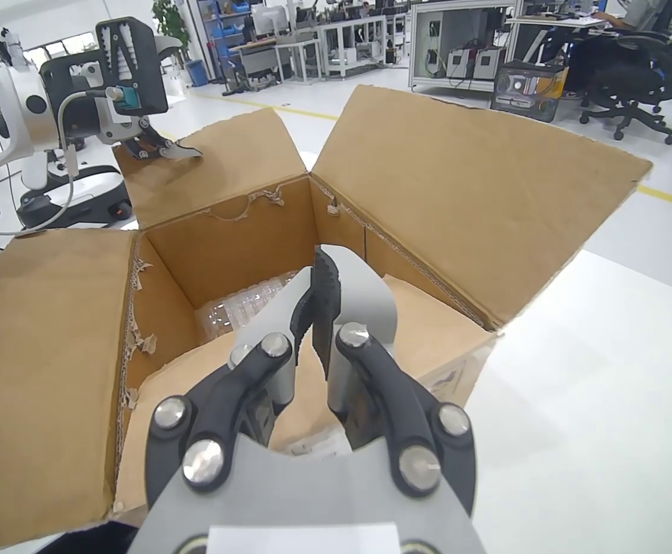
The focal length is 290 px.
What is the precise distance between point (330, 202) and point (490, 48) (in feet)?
11.17

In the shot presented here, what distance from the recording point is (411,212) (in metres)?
0.26

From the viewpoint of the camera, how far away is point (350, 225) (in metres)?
0.33

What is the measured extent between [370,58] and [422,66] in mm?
2026

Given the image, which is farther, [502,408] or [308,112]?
[308,112]

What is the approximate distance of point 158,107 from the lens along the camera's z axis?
22.0cm

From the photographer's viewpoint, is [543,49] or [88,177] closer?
[88,177]

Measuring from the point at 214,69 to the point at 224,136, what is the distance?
6683mm

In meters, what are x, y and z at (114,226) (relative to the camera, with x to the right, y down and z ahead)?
(-1.523, -0.338, 1.822)

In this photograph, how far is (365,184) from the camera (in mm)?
304

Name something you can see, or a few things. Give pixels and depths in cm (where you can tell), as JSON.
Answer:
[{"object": "clear bottle", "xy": [245, 304]}, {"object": "white table", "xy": [574, 382], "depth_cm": 30.6}]

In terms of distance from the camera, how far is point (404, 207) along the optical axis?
10.50 inches

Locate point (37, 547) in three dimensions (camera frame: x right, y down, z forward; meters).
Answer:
(-0.524, 0.481, 0.412)

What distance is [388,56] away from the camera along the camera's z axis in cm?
471.2

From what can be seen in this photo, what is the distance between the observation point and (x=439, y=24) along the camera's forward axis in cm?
284.8

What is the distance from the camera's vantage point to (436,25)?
2.88 m

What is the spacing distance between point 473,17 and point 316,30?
8.257 feet

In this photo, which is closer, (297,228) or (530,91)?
(297,228)
